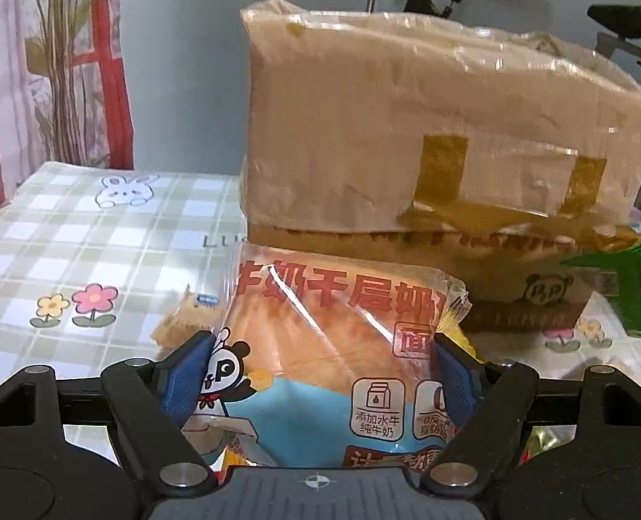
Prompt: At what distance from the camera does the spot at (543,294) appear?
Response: About 13.2 in.

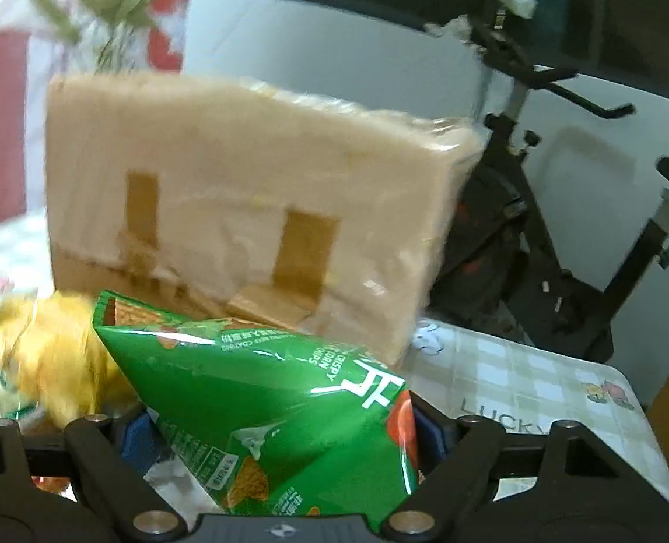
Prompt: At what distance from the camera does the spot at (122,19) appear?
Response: About 24.7 in.

